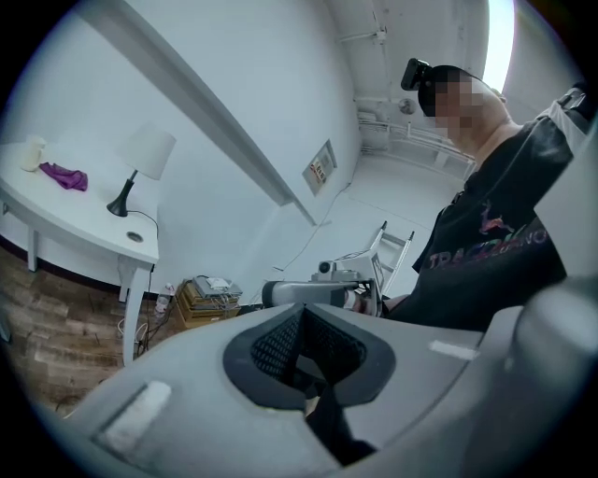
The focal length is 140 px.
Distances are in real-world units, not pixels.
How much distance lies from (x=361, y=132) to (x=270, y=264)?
2286mm

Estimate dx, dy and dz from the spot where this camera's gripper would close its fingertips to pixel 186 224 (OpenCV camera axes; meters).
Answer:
(-0.797, -0.122, 0.712)

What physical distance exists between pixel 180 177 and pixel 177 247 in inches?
19.25

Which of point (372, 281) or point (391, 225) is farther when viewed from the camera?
point (391, 225)

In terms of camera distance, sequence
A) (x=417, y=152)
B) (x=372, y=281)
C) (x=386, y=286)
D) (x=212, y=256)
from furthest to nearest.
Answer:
(x=417, y=152), (x=386, y=286), (x=212, y=256), (x=372, y=281)

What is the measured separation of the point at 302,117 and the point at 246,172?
65.7cm

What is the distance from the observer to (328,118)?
46.81 inches

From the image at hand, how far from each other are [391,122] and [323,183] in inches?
49.72

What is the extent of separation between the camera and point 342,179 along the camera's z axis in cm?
192.4

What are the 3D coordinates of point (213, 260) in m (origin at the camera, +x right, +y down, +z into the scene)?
(-0.755, 0.231, 1.104)

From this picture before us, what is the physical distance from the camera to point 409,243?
4.358 ft

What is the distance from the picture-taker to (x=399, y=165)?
1.825 meters

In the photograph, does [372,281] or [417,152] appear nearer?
[372,281]

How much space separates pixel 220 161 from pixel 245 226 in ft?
1.926

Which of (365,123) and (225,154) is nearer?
(225,154)

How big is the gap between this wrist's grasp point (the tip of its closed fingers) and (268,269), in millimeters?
1614

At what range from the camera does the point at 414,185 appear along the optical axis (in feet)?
5.436

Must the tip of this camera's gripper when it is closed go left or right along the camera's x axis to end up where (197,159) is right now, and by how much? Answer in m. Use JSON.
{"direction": "left", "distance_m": 0.651}

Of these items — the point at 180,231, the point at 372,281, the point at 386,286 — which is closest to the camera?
the point at 372,281

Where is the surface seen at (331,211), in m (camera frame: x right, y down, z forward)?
(0.441, -0.331, 1.993)

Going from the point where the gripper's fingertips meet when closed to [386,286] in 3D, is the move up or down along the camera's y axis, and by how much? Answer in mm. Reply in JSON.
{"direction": "down", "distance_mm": 462}

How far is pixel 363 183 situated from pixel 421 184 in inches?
34.43

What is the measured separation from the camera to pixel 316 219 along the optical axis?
6.040 ft

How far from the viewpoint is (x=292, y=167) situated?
3.804ft

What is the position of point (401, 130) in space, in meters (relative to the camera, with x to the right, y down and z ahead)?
(1.325, -1.375, 1.368)

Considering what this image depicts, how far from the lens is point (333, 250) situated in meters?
1.786

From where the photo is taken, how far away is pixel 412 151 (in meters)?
1.573
